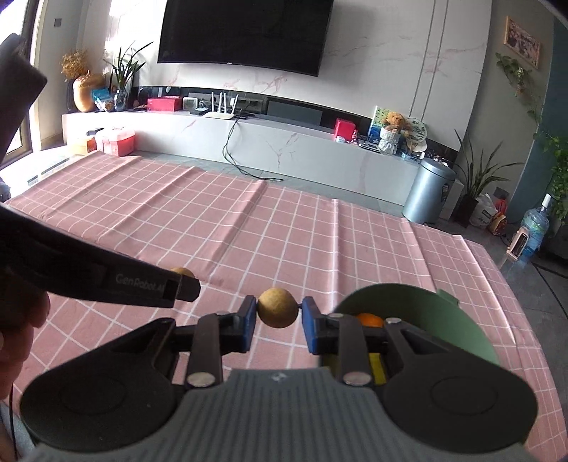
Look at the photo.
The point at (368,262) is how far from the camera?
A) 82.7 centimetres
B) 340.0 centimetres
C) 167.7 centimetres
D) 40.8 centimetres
D

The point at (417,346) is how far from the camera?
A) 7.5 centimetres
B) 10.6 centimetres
A

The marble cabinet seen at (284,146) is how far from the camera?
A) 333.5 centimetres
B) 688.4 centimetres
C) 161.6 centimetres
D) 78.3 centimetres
C

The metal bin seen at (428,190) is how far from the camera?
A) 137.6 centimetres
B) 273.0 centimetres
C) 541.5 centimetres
A

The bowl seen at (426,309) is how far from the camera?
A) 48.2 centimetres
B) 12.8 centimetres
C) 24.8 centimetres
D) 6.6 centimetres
C

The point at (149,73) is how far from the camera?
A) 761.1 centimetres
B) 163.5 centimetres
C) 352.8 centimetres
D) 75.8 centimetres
B

